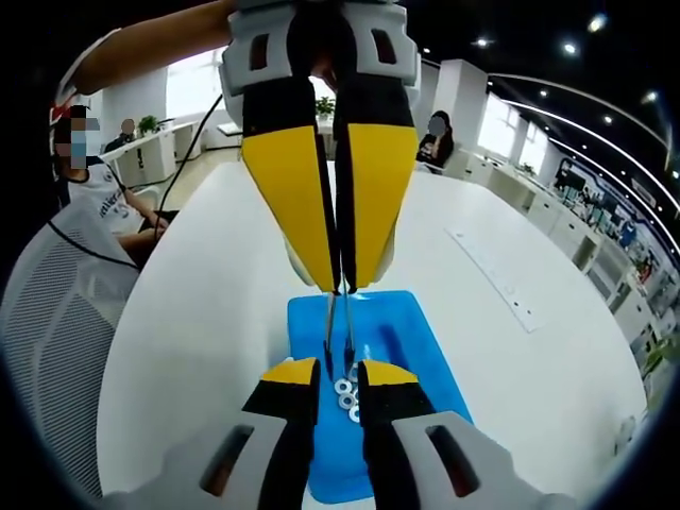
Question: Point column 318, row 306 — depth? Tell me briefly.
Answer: About 0.201 m.

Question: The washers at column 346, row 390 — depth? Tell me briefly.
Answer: About 0.178 m.

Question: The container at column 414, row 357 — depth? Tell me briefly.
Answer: About 0.196 m.

